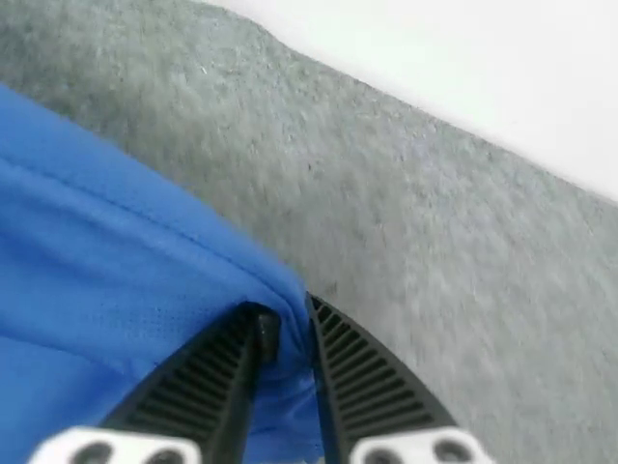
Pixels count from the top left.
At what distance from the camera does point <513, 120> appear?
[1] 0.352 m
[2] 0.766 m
1

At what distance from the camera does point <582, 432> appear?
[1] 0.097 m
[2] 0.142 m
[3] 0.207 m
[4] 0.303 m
4

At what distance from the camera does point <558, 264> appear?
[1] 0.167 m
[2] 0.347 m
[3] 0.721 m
2

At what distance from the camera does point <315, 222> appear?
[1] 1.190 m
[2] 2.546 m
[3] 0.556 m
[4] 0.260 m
4

